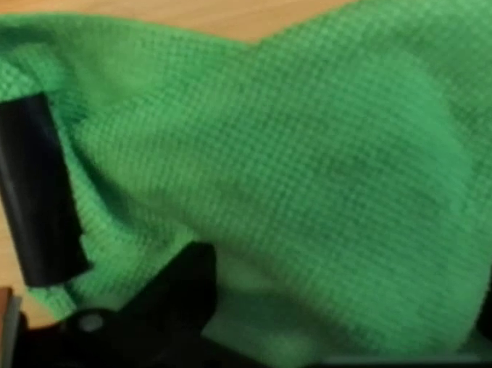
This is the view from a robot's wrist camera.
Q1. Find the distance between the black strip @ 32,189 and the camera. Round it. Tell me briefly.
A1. The black strip @ 32,189 sits 14 cm from the camera.

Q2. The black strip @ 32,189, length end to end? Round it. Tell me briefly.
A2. The object referred to as the black strip @ 32,189 is roughly 5 cm long.

